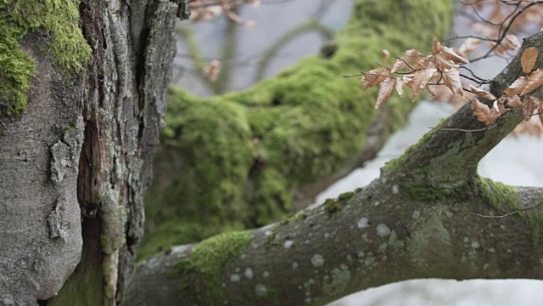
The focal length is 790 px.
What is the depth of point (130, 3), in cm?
118.8
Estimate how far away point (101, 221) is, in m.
1.29
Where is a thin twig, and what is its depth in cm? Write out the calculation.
Location: (509, 213)
Endpoints: (469, 213), (542, 203)
Apparent size = √((542 − 469)² + (213 − 203)²) = 74 px
Real size ≈ 11.7 cm
Distance = focal length × real size / apparent size = 790 × 11.7 / 74 = 124.9 cm
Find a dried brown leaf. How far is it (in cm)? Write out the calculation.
Location: (422, 80)
Endpoints: (413, 101), (431, 68)
Apparent size = √((431 − 413)² + (101 − 68)²) = 38 px
Real size ≈ 5.2 cm
Distance = focal length × real size / apparent size = 790 × 5.2 / 38 = 108.1 cm
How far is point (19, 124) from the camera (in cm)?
106.5
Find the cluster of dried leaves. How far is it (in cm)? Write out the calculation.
Location: (450, 78)
Endpoints: (365, 73), (541, 90)
Apparent size = √((541 − 365)² + (90 − 73)²) = 177 px
Real size ≈ 24.9 cm
Distance = focal length × real size / apparent size = 790 × 24.9 / 177 = 111.1 cm
